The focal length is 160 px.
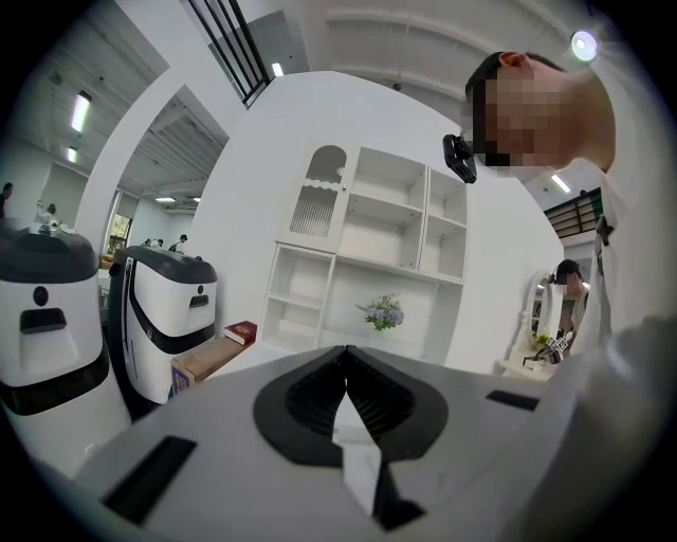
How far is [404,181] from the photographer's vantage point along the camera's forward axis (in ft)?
3.159

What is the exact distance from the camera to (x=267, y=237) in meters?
1.053

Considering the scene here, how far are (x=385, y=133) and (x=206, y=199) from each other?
166.4cm

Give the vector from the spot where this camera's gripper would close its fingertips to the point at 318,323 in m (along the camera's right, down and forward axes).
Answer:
(-0.116, 0.186, 0.583)

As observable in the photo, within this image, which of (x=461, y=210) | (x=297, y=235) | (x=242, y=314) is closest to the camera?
(x=297, y=235)

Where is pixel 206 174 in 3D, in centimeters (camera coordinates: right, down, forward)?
(-262.2, -185.4, 223.8)

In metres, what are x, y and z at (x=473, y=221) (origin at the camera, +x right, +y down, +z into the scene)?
(0.982, -0.366, 0.980)

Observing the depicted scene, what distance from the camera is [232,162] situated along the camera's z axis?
3.732ft

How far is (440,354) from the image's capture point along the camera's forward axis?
2.531 feet

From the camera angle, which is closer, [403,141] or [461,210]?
[461,210]

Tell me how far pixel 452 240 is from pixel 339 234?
0.716 m

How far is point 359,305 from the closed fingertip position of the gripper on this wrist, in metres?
0.896

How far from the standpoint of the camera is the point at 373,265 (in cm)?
78.4

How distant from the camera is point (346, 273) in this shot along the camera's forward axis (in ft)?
3.281

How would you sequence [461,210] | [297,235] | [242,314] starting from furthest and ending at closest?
[242,314]
[461,210]
[297,235]

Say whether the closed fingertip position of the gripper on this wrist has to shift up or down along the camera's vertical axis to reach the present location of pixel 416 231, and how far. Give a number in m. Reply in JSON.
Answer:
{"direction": "up", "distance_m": 0.262}

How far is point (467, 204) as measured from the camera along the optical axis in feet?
2.504

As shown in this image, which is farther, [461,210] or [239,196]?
[239,196]

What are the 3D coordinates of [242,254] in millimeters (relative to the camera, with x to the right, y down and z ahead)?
(-731, -114, 1051)

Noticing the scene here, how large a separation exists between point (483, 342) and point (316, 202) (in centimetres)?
149.5

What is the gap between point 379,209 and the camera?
0.846m

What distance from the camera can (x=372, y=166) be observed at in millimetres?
904

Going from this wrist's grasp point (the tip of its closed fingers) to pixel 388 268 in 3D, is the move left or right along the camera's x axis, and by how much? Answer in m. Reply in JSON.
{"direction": "right", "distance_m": 0.221}

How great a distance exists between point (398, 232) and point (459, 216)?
0.401 metres

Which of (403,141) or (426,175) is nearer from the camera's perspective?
(426,175)

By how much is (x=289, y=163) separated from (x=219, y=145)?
1.283 meters

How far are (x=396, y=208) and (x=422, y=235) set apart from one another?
19.9 centimetres
